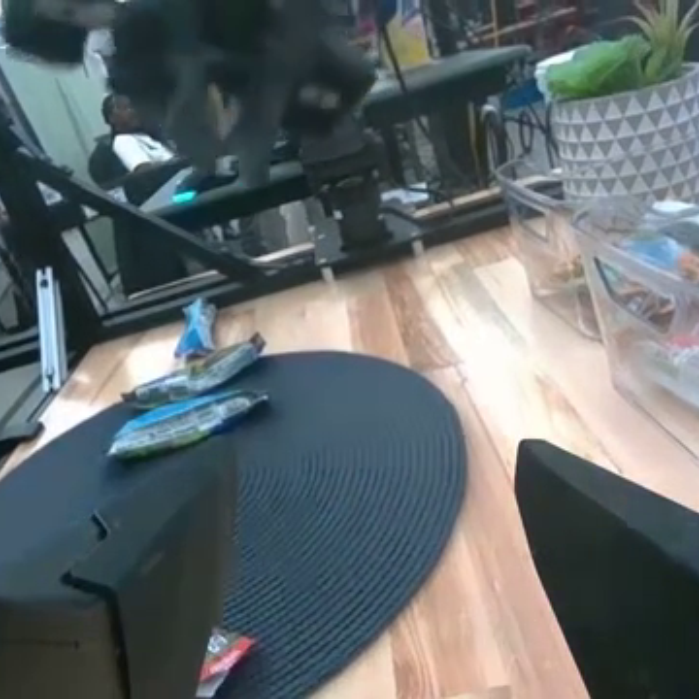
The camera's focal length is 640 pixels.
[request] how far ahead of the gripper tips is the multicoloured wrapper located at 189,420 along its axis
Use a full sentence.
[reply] Only counting the approach direction, the multicoloured wrapper located at 189,420 is forward of the fingertip plane by 34.3 centimeters.
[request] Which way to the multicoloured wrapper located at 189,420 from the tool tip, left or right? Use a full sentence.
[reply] From the hand's current position, the multicoloured wrapper located at 189,420 is to the left.
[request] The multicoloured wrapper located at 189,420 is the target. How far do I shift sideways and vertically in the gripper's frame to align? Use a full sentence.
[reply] The in-plane displacement from the gripper axis to the multicoloured wrapper located at 189,420 amounts to 11.1 centimeters to the left and 16.5 centimeters down.
